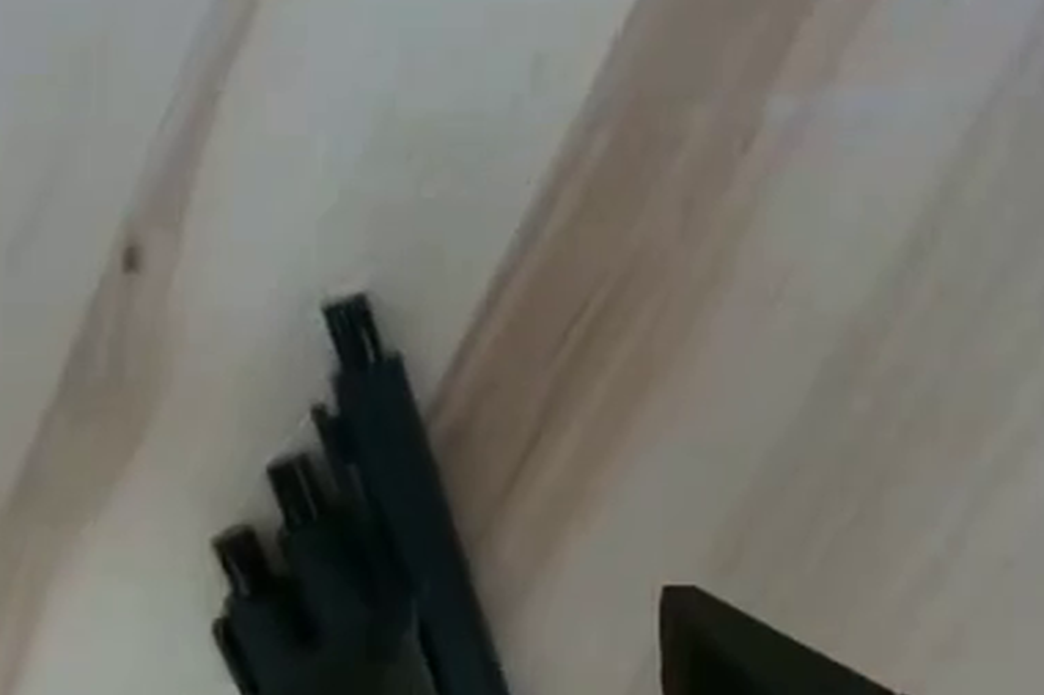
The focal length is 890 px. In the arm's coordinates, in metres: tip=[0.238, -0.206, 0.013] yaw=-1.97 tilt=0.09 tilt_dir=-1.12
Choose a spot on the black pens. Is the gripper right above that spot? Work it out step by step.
Black pens: at (427, 550)
Spot straight below the gripper: (508, 547)
Error right in the image ≈ -0.013 m
Error up in the image ≈ 0.002 m
Image right, in the arm's axes = (cos(yaw), sin(yaw)) = (cos(-1.97), sin(-1.97)) = (-0.389, -0.921)
Image up, in the arm's axes = (-sin(yaw), cos(yaw)) = (0.921, -0.389)
Move = error right × image right + error up × image up = -0.013 × (-0.389, -0.921) + 0.002 × (0.921, -0.389) = (0.007, 0.011) m
New position = tip + move = (0.238, -0.206) + (0.007, 0.011) = (0.245, -0.195) m
Distance to move = √(0.007² + 0.011²) = 0.013 m
Lined up (within 0.02 m)? 0.013 < 0.02, so yes
